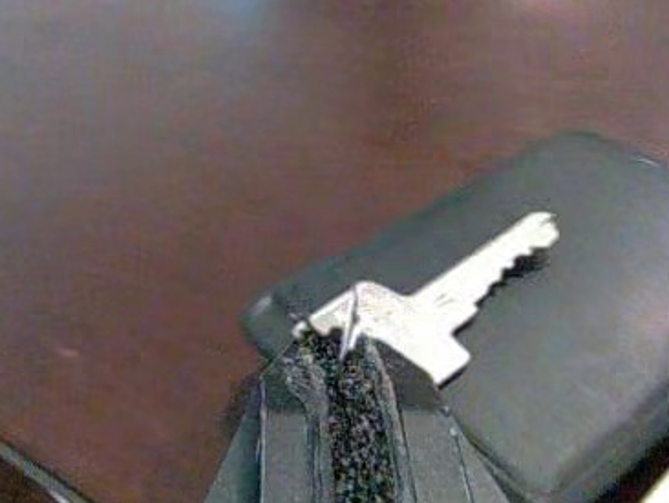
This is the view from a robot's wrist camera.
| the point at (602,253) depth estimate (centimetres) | 14.3 |
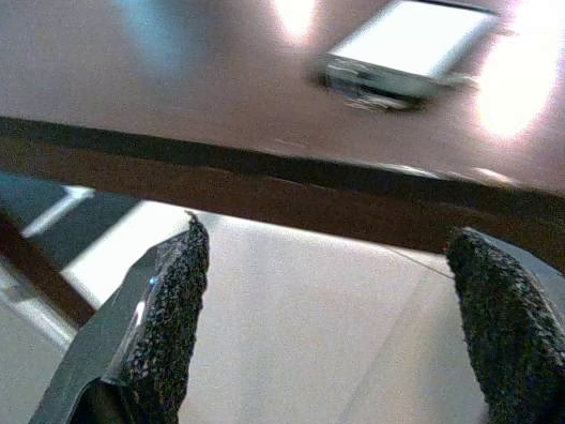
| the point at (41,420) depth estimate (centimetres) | 6.5 |
